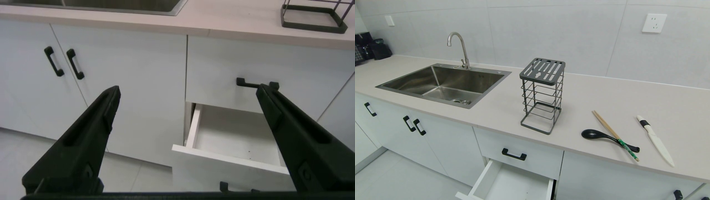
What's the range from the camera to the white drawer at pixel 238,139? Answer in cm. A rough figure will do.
66 cm
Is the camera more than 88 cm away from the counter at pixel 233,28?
Nope
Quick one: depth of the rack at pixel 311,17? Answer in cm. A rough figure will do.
44 cm
